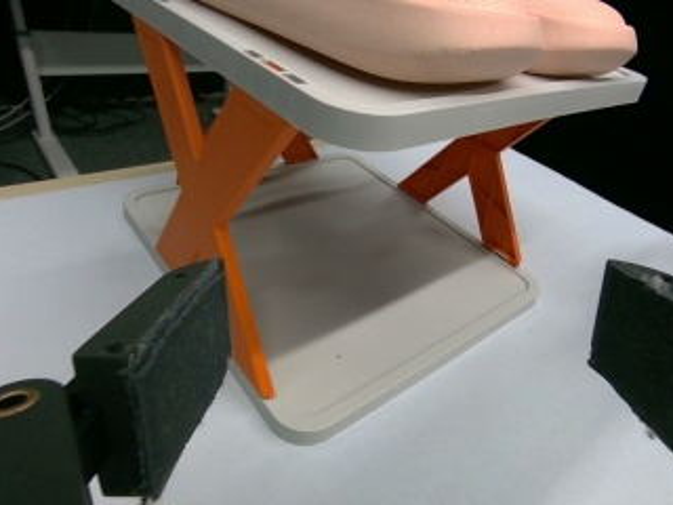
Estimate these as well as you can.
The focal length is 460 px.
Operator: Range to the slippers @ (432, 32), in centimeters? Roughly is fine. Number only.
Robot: 15
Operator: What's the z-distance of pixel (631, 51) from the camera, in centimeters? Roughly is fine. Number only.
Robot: 21
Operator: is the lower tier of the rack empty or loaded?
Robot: empty
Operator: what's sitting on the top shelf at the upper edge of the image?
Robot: pale pink slippers
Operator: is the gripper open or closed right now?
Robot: The gripper is open.
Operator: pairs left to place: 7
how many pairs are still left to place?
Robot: 7 pairs
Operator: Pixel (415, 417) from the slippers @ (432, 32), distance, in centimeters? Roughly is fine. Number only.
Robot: 20
